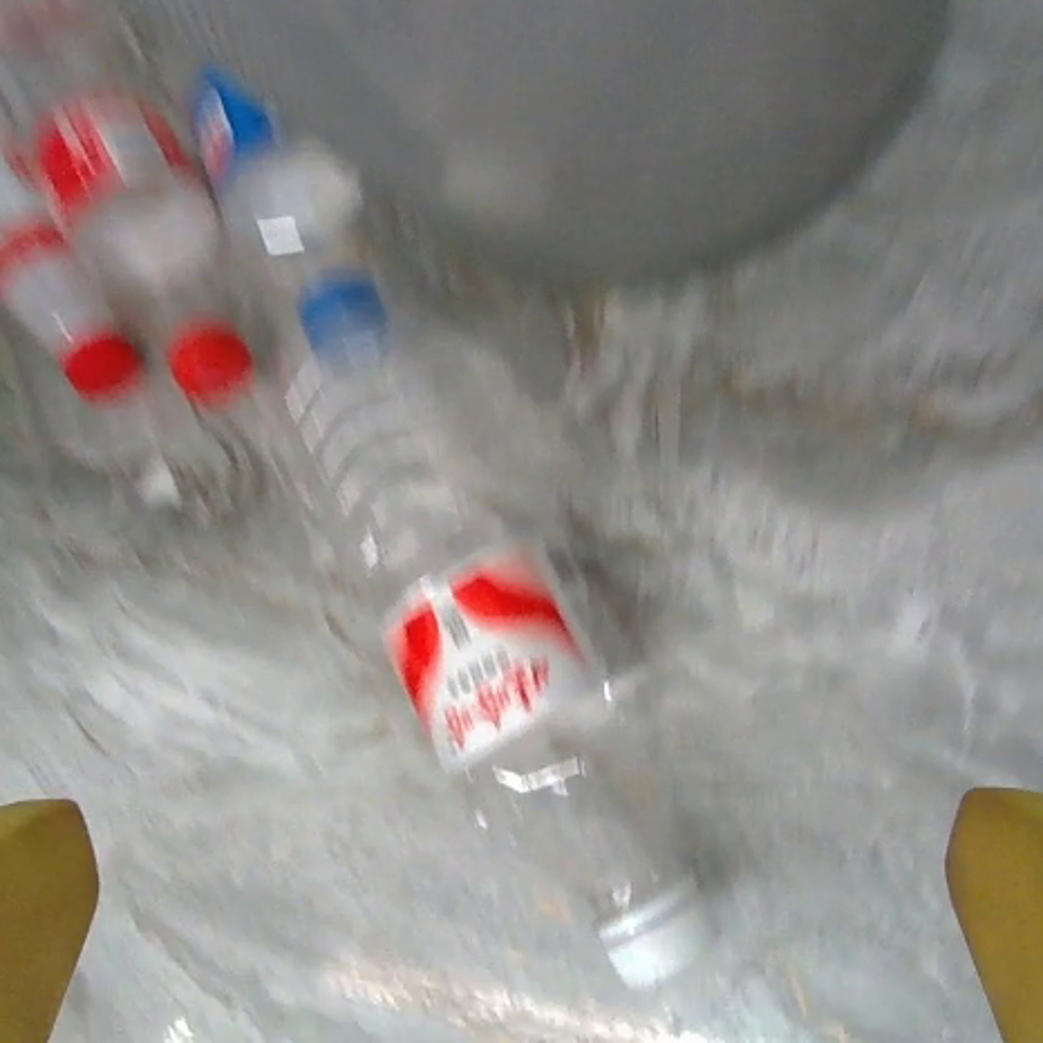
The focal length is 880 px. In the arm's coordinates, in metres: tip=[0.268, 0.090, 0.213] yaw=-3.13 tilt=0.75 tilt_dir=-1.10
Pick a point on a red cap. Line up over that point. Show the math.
Red cap: at (209, 359)
Spot straight below the gripper: (764, 742)
Error right in the picture ≈ -0.184 m
Error up in the picture ≈ 0.141 m
Picture right, in the arm's axes = (cos(yaw), sin(yaw)) = (cos(-3.13), sin(-3.13)) = (-1.000, -0.012)
Picture up, in the arm's axes = (-sin(yaw), cos(yaw)) = (0.012, -1.000)
Move = error right × picture right + error up × picture up = -0.184 × (-1.000, -0.012) + 0.141 × (0.012, -1.000) = (0.186, -0.139) m
Target = tip + move = (0.268, 0.090) + (0.186, -0.139) = (0.454, -0.049) m
Distance to move = √(0.186² + (-0.139)²) = 0.232 m
Lined up already (within 0.02 m)? 0.232 ≥ 0.02, so no
